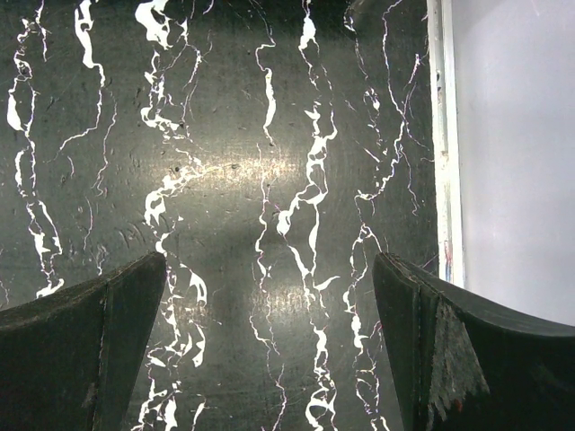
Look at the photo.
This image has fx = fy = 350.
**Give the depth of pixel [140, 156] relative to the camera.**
0.282 m

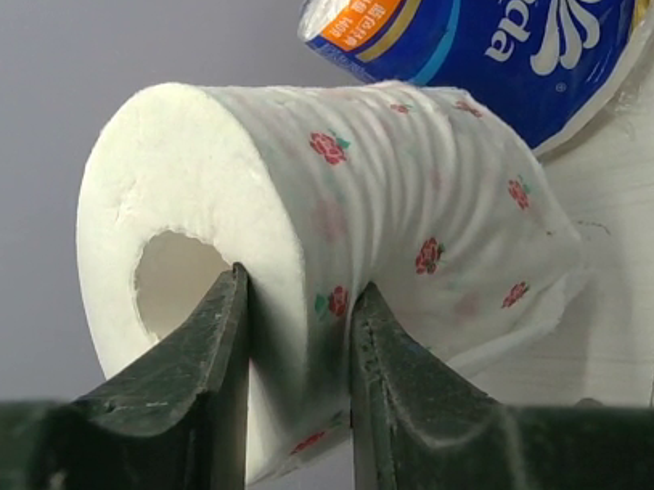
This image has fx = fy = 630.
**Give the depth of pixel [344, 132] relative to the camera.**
0.149 m

